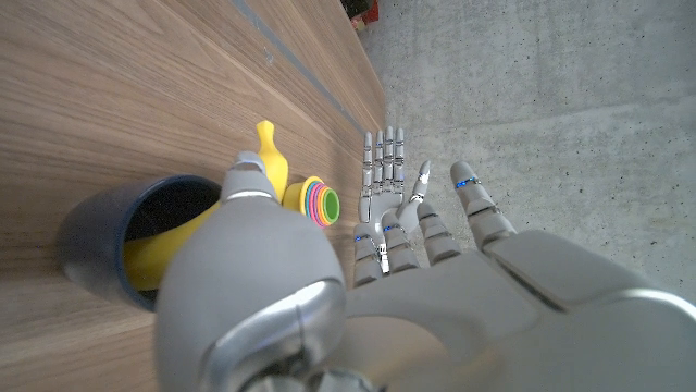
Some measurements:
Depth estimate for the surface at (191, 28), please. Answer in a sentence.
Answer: The camera is separated from the surface at (191, 28) by 263 millimeters.
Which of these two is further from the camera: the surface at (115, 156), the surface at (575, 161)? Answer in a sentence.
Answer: Of the surface at (115, 156) and the surface at (575, 161), the camera is farther from the surface at (575, 161).
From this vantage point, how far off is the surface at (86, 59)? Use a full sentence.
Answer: The distance from the camera to the surface at (86, 59) comes out to 188 millimeters.
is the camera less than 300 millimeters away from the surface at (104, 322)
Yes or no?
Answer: yes
